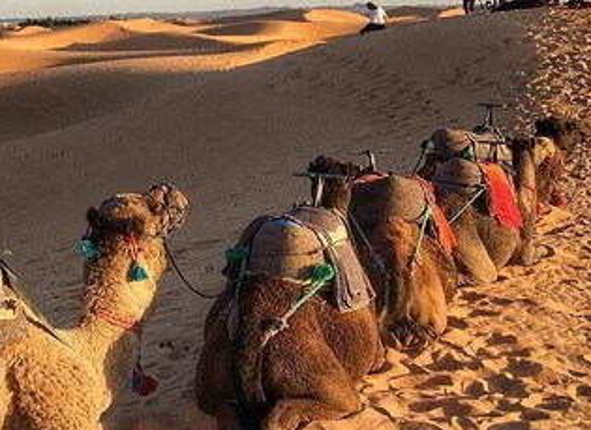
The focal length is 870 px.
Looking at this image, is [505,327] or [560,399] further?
[505,327]

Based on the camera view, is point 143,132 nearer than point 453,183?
No

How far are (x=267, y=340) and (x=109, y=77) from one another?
21.6 metres

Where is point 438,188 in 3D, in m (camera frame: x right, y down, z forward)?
(1.11, -0.22, 6.97)

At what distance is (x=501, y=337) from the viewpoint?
632 cm

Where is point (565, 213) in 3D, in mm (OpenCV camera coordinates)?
(2744, -52, 9262)

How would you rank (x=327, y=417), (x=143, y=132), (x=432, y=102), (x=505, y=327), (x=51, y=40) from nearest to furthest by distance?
(x=327, y=417) < (x=505, y=327) < (x=432, y=102) < (x=143, y=132) < (x=51, y=40)

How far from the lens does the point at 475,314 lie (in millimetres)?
6696

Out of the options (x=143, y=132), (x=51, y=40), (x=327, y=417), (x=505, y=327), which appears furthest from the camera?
(x=51, y=40)

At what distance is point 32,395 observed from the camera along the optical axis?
4.08 metres

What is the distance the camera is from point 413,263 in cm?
584

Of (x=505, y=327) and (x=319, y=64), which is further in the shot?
(x=319, y=64)

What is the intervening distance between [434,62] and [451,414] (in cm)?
1184

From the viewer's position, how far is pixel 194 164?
597 inches

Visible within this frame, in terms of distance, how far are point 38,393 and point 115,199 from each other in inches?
39.6

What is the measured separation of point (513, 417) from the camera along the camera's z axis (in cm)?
519

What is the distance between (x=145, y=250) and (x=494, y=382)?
244cm

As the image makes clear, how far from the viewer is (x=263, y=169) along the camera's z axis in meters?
13.6

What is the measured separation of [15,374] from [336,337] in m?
1.78

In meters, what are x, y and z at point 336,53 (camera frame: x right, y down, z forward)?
(0.91, -3.62, 19.30)

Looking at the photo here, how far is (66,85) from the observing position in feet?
80.2

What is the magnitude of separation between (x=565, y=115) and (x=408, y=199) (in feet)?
22.8

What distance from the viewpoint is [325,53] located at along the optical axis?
64.4ft
